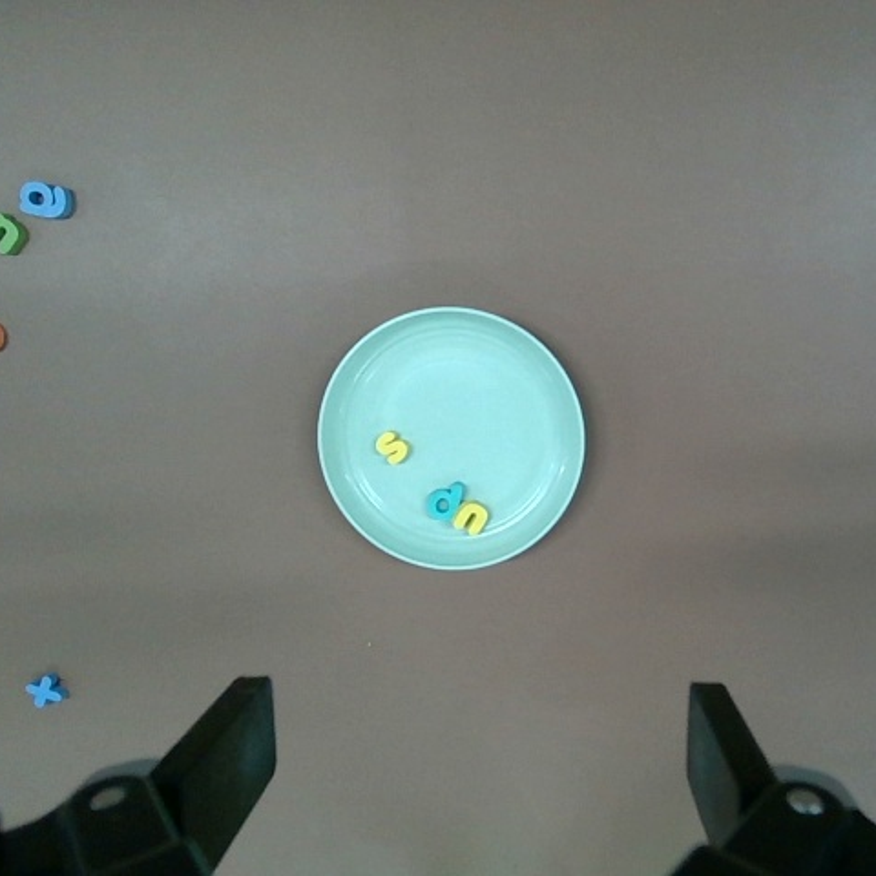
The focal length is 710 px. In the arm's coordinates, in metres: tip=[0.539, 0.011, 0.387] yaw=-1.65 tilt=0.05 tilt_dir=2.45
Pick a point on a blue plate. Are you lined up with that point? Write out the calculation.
Blue plate: at (482, 406)
Spot straight below the gripper: (528, 441)
Gap right in the picture ≈ -0.034 m
Gap up in the picture ≈ 0.027 m
Picture right, in the arm's axes = (cos(yaw), sin(yaw)) = (cos(-1.65), sin(-1.65)) = (-0.079, -0.997)
Picture up, in the arm's axes = (-sin(yaw), cos(yaw)) = (0.997, -0.079)
Move = gap right * picture right + gap up * picture up = -0.034 * (-0.079, -0.997) + 0.027 * (0.997, -0.079) = (0.030, 0.032) m
Target = tip + move = (0.539, 0.011) + (0.030, 0.032) = (0.569, 0.043) m
Distance to move = sqrt(0.030^2 + 0.032^2) = 0.044 m
Lined up (within 0.02 m)? 0.044 >= 0.02, so no
